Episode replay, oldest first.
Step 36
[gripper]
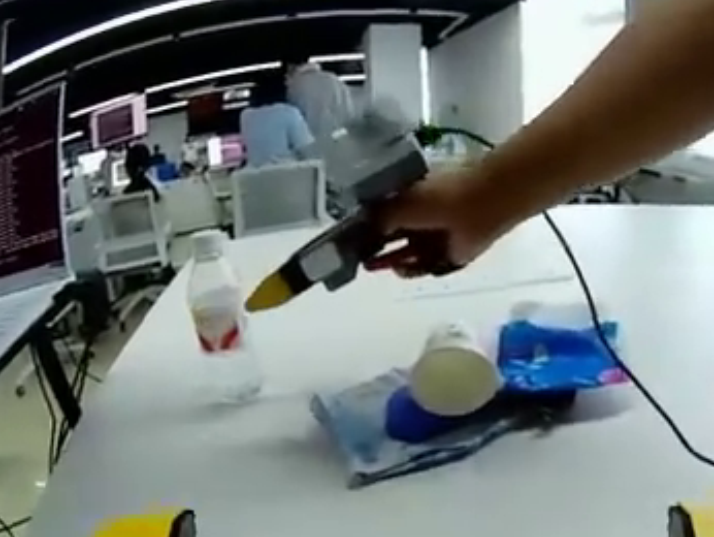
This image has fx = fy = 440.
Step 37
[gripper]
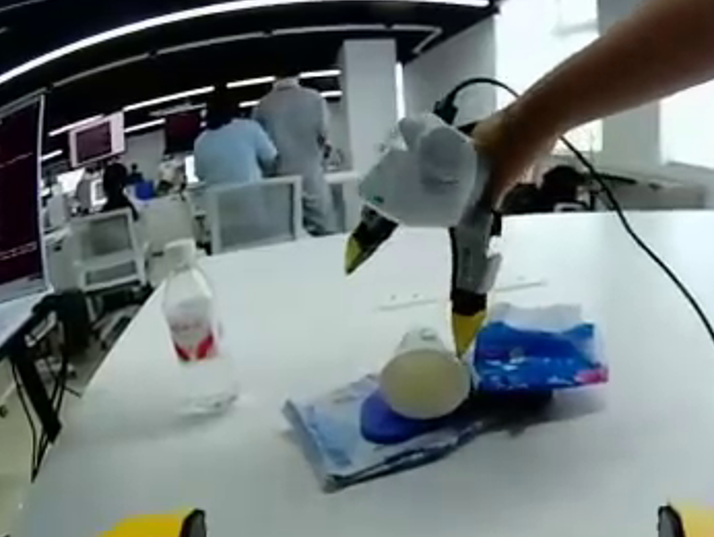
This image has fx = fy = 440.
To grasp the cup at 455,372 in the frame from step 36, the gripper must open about 7.3 cm.
